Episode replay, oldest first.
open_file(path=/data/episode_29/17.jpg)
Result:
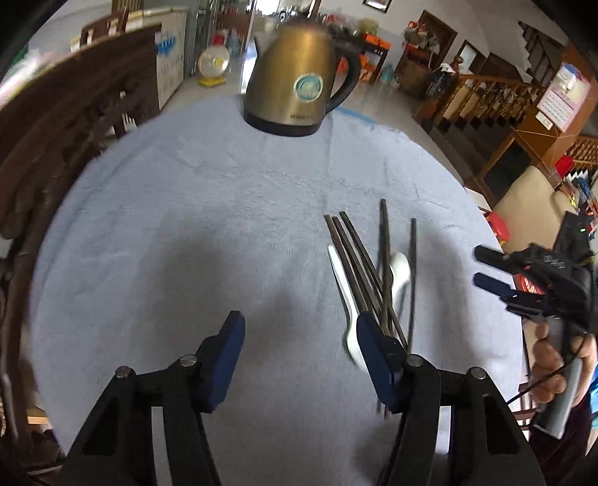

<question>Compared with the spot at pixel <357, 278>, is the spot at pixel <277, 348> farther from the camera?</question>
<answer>no</answer>
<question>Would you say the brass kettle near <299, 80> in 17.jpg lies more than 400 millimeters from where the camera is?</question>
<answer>no</answer>
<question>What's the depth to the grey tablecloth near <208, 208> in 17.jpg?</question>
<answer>It's about 254 millimeters away.</answer>
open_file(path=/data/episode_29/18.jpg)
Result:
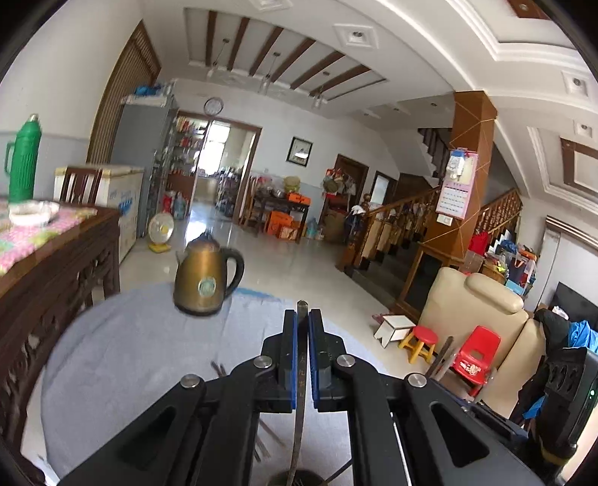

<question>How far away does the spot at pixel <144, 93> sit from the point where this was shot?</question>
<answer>I'd say 1804 millimeters.</answer>
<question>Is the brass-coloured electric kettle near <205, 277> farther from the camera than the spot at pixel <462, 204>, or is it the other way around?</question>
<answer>That's the spot at pixel <462, 204>.</answer>
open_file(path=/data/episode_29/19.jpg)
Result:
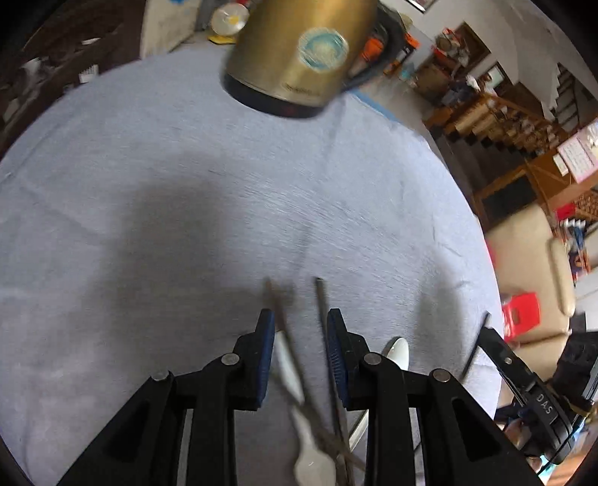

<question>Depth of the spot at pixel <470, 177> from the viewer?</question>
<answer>1905 millimeters, roughly.</answer>
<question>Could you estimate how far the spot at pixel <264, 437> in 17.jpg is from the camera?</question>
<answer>Maybe 141 millimeters.</answer>
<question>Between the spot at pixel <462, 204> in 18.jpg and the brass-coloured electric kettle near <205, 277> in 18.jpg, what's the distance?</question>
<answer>Estimated: 2168 millimeters.</answer>
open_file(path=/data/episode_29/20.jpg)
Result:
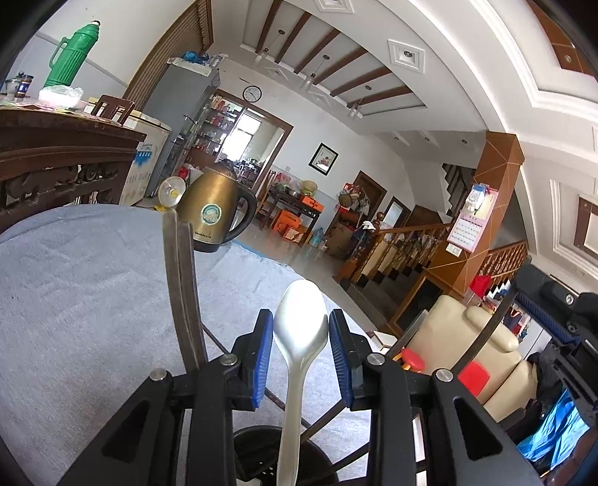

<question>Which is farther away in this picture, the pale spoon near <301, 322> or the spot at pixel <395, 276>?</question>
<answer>That's the spot at pixel <395, 276>.</answer>
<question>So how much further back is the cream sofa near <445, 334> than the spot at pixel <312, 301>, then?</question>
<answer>About 1298 millimeters further away.</answer>
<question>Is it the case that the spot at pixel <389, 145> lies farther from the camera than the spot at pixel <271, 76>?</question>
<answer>yes</answer>
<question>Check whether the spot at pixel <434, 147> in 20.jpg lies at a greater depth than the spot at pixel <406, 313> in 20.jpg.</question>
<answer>yes</answer>
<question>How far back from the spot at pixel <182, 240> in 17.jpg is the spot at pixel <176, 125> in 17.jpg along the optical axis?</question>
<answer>Close to 113 millimeters.</answer>
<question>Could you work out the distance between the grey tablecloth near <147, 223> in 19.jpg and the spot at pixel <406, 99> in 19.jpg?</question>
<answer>Roughly 3483 millimeters in a straight line.</answer>
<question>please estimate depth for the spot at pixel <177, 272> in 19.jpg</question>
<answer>144 millimeters.</answer>
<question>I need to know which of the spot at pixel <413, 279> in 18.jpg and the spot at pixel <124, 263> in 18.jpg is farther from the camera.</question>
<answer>The spot at pixel <413, 279> in 18.jpg is deeper.</answer>
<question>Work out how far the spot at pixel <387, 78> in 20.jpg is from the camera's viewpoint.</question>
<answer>2286 millimeters.</answer>
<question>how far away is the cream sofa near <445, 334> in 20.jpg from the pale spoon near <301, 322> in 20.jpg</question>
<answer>It's about 1846 millimeters.</answer>
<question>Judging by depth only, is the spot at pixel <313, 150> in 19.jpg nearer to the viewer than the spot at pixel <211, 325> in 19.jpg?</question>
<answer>no</answer>
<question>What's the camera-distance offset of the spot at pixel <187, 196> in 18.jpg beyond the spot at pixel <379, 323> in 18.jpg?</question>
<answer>Just about 1819 millimeters.</answer>
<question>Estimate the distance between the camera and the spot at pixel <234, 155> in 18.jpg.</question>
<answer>Roughly 4298 millimeters.</answer>
